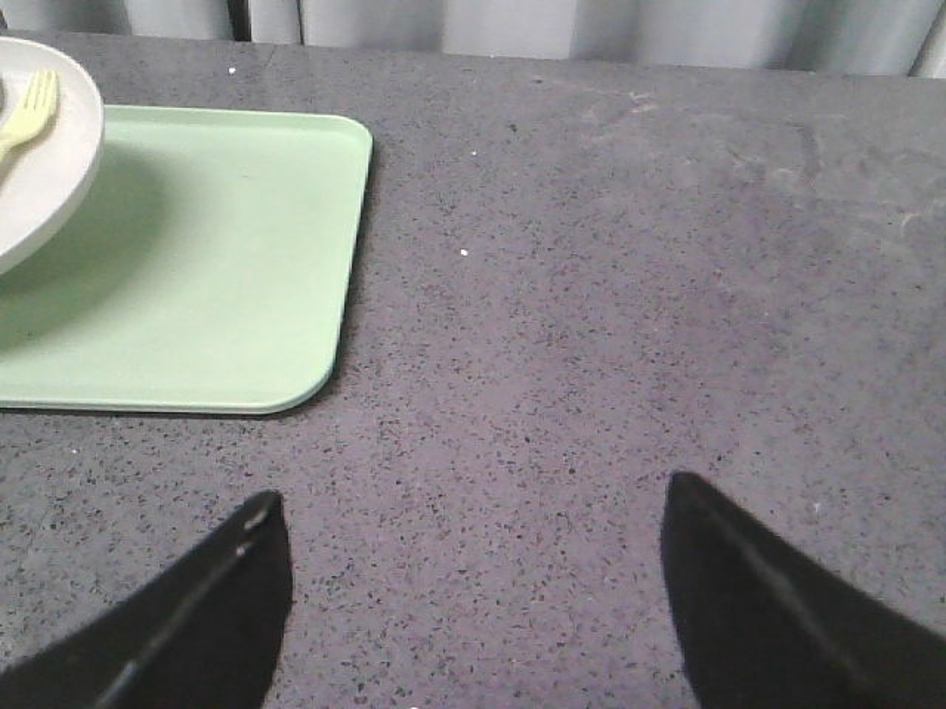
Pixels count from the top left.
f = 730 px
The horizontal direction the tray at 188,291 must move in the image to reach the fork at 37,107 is left.
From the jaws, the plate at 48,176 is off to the left as seen in the photo.
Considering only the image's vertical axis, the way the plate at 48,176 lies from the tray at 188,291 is up.
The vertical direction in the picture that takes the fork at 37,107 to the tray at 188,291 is down.
